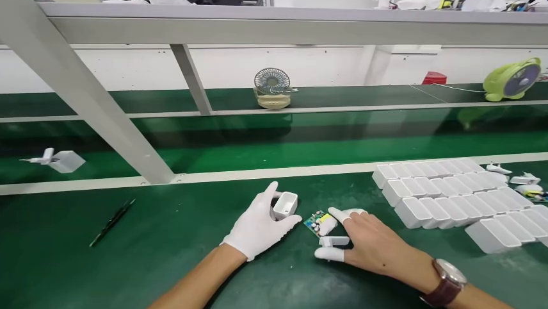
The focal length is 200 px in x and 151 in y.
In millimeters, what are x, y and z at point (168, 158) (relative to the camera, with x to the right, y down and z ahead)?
(-318, 11, 664)

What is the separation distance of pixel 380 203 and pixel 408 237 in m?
0.095

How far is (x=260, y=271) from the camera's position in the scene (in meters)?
0.374

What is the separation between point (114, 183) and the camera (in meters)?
0.594

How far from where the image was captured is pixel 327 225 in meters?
0.406

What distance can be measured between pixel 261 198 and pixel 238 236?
0.086 meters

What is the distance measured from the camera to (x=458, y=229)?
0.395m

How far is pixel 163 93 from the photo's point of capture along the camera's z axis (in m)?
1.512

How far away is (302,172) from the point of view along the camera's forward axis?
1.525ft

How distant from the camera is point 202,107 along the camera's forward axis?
85.3 cm

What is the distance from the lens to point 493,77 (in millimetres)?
857

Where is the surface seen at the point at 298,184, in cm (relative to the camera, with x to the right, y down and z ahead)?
(6.6, 9.9, 52.7)

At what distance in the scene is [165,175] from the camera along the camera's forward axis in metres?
0.557

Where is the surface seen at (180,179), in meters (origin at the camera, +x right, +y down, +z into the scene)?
(-0.240, 0.082, 0.573)
